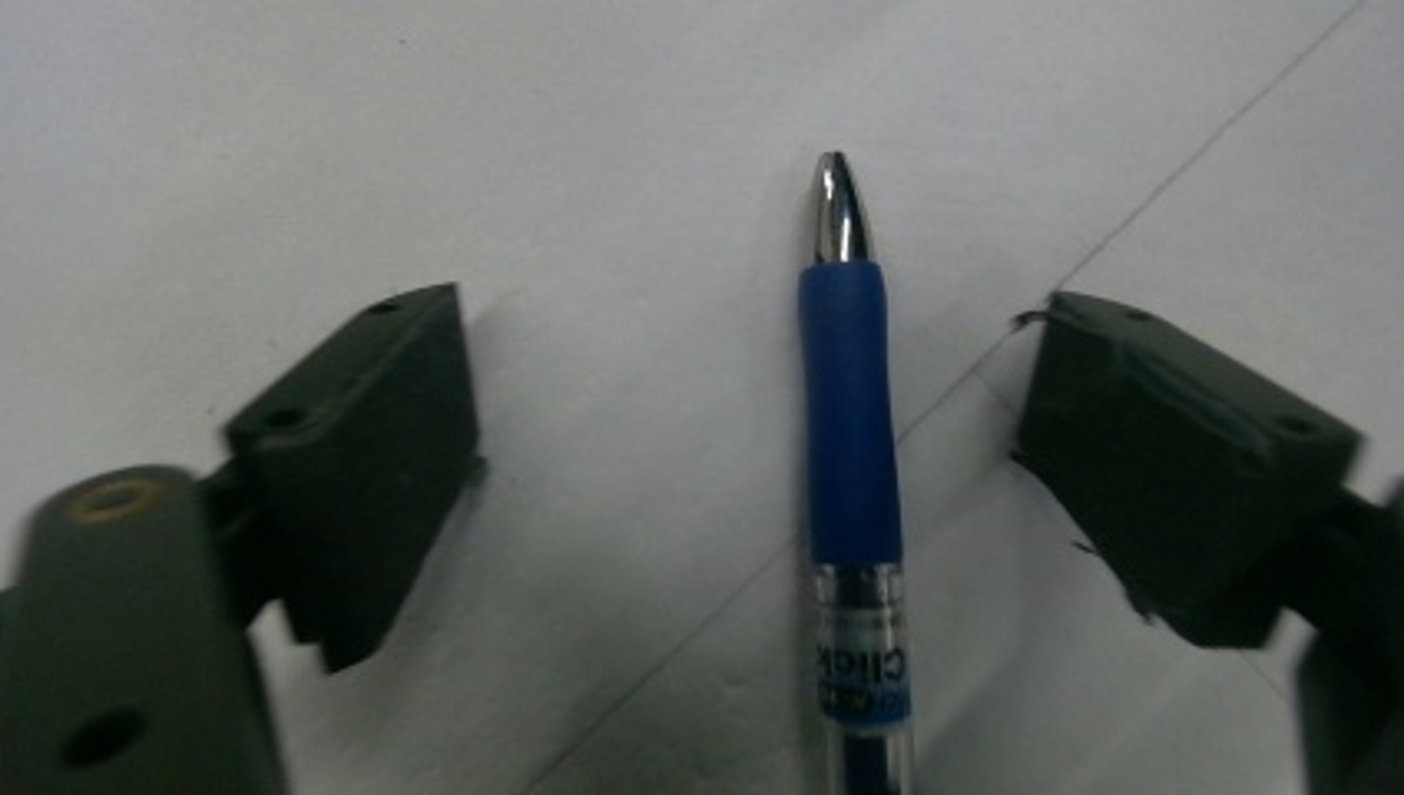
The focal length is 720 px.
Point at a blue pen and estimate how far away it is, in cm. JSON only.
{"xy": [855, 515], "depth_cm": 8.9}
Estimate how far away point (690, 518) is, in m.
0.101
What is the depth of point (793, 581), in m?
0.100
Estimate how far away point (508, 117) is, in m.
0.104
